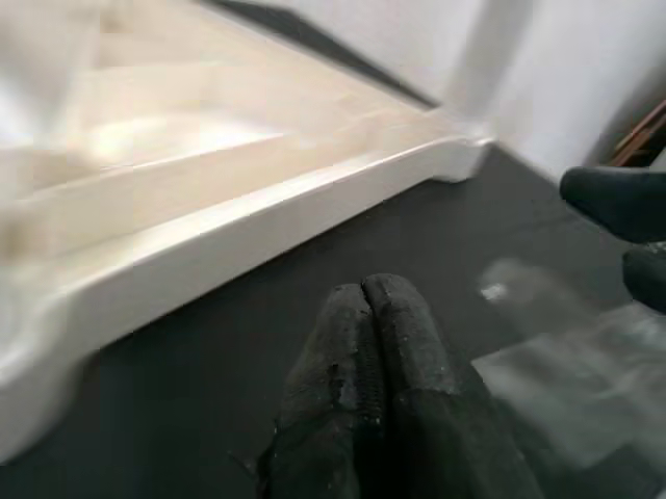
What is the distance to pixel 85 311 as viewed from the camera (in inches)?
4.94

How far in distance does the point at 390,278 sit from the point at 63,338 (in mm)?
94

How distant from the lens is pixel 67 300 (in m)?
0.12

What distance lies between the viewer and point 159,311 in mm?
145

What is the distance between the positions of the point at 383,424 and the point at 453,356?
1.6 centimetres

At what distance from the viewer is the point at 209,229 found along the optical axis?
15.5 cm

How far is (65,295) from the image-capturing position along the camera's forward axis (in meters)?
0.12

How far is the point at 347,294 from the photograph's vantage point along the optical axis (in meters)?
0.09

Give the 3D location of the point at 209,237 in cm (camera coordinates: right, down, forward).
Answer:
(-4.7, -0.4, 15.5)

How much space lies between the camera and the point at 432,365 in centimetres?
6.4

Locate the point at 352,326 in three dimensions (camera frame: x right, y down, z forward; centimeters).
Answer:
(0.3, 1.3, 7.3)

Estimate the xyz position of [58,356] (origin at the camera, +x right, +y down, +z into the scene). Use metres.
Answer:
(-0.075, 0.029, 0.112)

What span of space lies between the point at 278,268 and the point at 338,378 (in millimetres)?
154

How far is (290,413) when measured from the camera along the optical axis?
0.202ft

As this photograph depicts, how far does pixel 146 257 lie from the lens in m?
0.14
